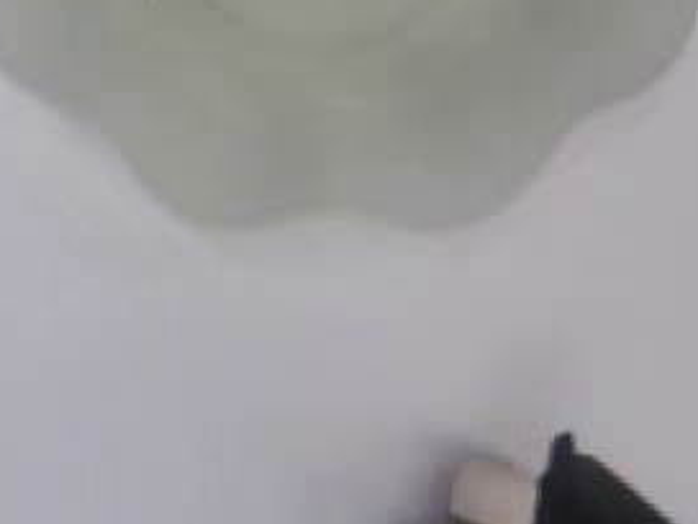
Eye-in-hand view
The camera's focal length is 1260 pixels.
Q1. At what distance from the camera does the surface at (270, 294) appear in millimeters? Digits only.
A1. 395

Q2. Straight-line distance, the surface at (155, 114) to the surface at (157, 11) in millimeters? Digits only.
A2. 36

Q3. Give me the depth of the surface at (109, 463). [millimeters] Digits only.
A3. 388

